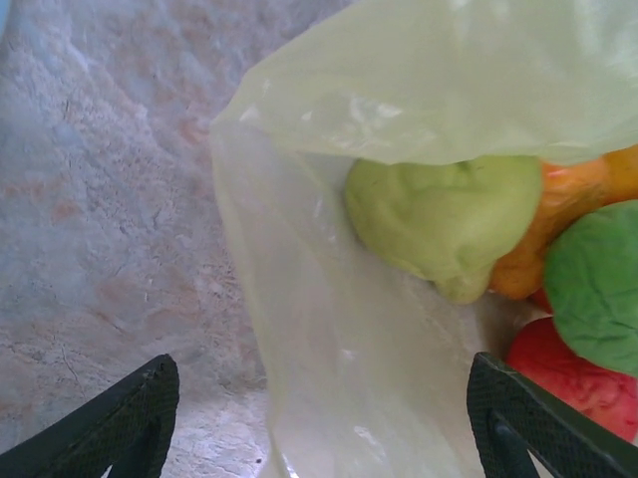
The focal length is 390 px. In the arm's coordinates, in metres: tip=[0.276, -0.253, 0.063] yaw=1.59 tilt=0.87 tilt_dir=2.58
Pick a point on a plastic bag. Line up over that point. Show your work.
Plastic bag: pixel (433, 82)
Going straight down, the gripper lands at: (239, 358)
Offset right in the picture ~ 0.006 m
Offset up in the picture ~ 0.063 m
Picture right, in the arm's axes = (cos(yaw), sin(yaw)) = (cos(1.59), sin(1.59)) = (-0.019, 1.000)
Picture up, in the arm's axes = (-sin(yaw), cos(yaw)) = (-1.000, -0.019)
Move = offset right * picture right + offset up * picture up = 0.006 * (-0.019, 1.000) + 0.063 * (-1.000, -0.019) = (-0.063, 0.005) m
Goal = tip + move = (0.276, -0.253) + (-0.063, 0.005) = (0.213, -0.248) m
Length of the move = sqrt((-0.063)**2 + 0.005**2) = 0.063 m
Lined up to begin with (within 0.02 m)? 0.063 >= 0.02, so no
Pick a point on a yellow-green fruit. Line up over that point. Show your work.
Yellow-green fruit: pixel (442, 223)
Going straight down, the gripper lands at: (239, 358)
Offset right in the picture ~ 0.048 m
Offset up in the picture ~ 0.045 m
Picture right, in the arm's axes = (cos(yaw), sin(yaw)) = (cos(1.59), sin(1.59)) = (-0.019, 1.000)
Picture up, in the arm's axes = (-sin(yaw), cos(yaw)) = (-1.000, -0.019)
Move = offset right * picture right + offset up * picture up = 0.048 * (-0.019, 1.000) + 0.045 * (-1.000, -0.019) = (-0.046, 0.047) m
Goal = tip + move = (0.276, -0.253) + (-0.046, 0.047) = (0.230, -0.206) m
Length of the move = sqrt((-0.046)**2 + 0.047**2) = 0.066 m
Lined up to begin with (within 0.02 m)? 0.066 >= 0.02, so no
